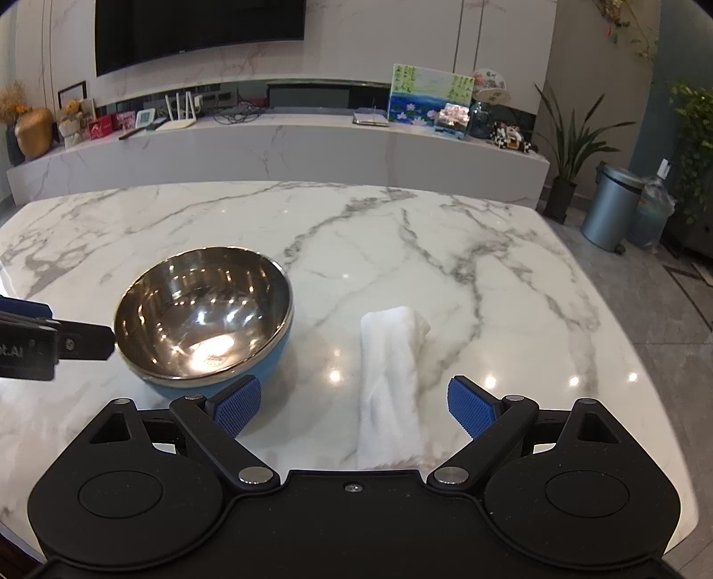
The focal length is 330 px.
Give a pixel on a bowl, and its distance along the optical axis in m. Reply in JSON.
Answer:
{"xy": [203, 320], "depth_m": 0.239}

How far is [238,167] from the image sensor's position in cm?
137.6

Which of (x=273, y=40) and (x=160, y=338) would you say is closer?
(x=160, y=338)

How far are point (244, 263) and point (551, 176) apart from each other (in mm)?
1804

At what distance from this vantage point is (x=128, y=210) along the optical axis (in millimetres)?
446

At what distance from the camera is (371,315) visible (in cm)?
27.4

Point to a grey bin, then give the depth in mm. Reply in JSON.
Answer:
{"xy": [613, 209], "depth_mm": 1225}

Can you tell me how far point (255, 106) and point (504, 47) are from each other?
1287 mm

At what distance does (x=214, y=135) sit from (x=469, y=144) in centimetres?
112.8

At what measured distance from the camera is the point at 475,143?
1.296 m

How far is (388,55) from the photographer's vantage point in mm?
1238

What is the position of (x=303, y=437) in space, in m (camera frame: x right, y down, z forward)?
(-0.035, 0.094, 0.215)

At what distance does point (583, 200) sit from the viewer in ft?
5.101

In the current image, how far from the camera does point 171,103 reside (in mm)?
1328

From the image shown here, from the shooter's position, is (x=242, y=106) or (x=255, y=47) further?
(x=242, y=106)

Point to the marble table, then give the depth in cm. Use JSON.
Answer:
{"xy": [490, 249], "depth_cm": 42.0}

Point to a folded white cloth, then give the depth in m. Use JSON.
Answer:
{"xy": [392, 392], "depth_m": 0.226}

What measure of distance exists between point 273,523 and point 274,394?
0.203 meters

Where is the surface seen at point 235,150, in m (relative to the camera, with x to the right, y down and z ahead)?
(-0.534, -0.670, 1.322)

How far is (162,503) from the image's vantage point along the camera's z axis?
43 millimetres

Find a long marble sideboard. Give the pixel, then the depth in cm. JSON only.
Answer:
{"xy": [276, 147], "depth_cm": 132.4}
